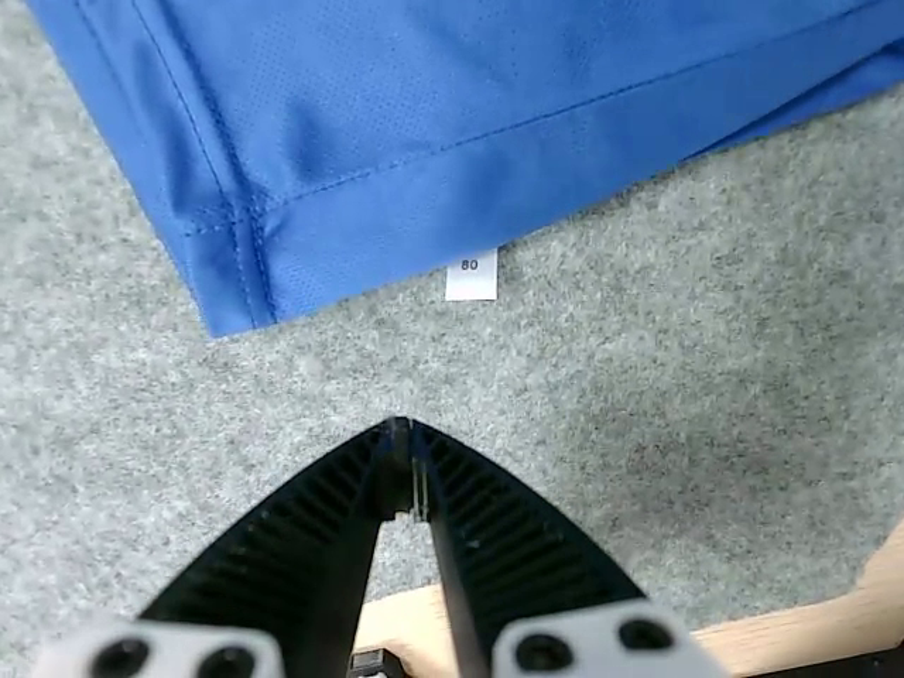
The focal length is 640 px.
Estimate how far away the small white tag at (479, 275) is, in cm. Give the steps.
Physical size ≈ 1.4 cm
Edges: (447, 275), (497, 275)
Size in the image = 497 - 447 = 50 px
Depth = focal length · physical size / size in the image = 640 · 1.4 / 50 = 17.9 cm
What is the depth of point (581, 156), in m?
0.161
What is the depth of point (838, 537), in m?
0.212
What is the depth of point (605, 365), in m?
0.190
